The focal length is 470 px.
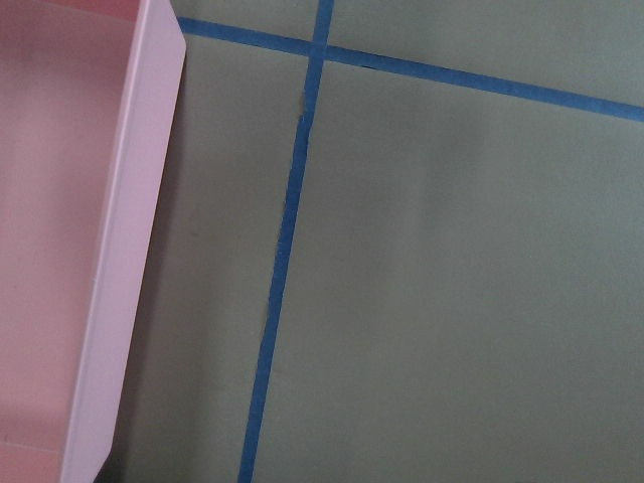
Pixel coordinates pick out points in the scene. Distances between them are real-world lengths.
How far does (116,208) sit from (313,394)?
193 mm

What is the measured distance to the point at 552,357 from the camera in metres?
0.345

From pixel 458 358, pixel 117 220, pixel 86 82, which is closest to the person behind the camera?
pixel 117 220

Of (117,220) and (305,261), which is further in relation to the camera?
(305,261)

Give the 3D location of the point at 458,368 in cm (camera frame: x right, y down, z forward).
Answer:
(9.9, 9.5, 34.2)

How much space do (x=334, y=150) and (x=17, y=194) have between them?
0.217 metres

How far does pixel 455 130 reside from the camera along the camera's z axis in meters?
0.329

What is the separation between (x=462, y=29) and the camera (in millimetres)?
324

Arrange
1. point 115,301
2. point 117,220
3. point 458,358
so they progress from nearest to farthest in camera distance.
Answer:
point 117,220, point 115,301, point 458,358

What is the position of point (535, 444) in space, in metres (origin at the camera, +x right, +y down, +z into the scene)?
(0.160, 0.154, 0.350)

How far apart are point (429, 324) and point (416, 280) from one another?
0.034 meters

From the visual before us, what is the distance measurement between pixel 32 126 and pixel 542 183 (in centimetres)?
35.5

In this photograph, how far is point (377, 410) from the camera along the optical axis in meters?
0.341

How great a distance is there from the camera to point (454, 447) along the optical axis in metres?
0.346

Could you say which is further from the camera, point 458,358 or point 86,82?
point 458,358

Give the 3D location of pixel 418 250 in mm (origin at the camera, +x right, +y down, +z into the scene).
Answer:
(68, 7, 334)

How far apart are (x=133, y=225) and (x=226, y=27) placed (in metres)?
0.150

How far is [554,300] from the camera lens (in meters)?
0.342

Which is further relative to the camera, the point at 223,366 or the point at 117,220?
the point at 223,366

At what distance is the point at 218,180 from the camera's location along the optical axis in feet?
1.059

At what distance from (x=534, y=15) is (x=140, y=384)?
1.251ft

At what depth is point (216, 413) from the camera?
0.335 metres

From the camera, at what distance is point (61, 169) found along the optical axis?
314mm
